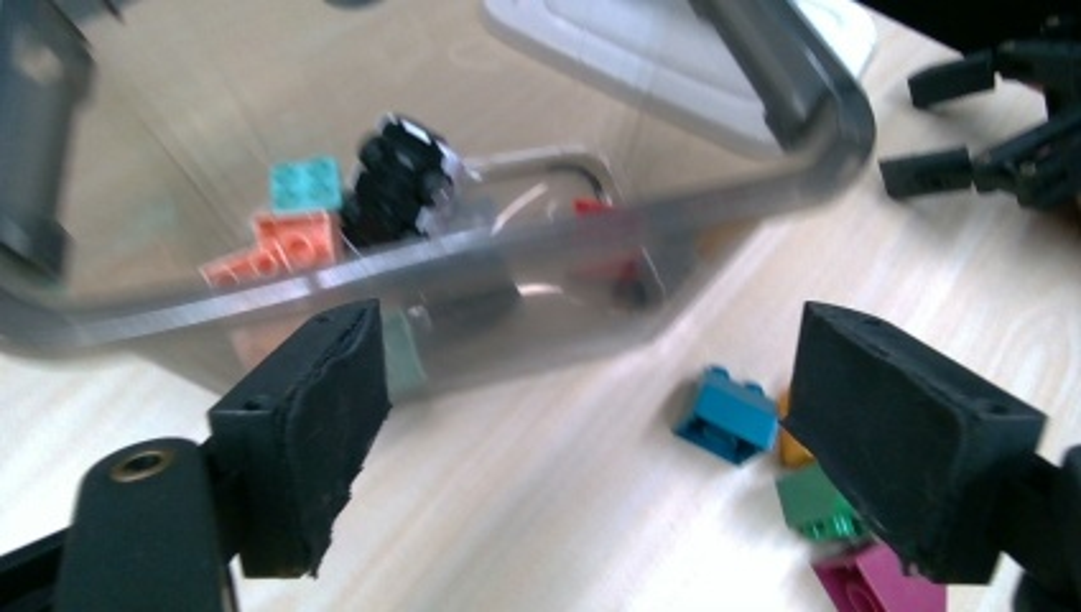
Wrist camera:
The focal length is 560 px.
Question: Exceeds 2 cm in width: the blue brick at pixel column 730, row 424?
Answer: yes

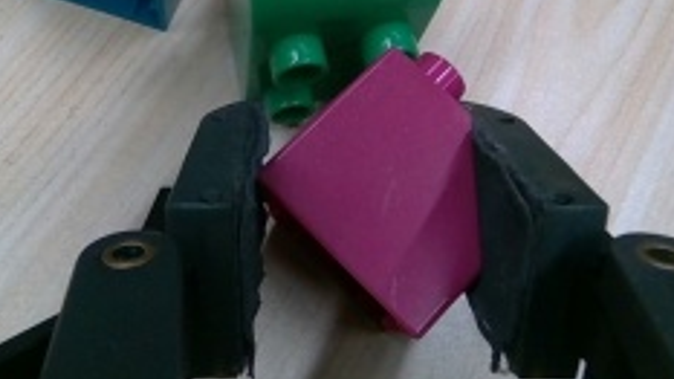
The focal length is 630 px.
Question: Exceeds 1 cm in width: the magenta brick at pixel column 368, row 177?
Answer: yes

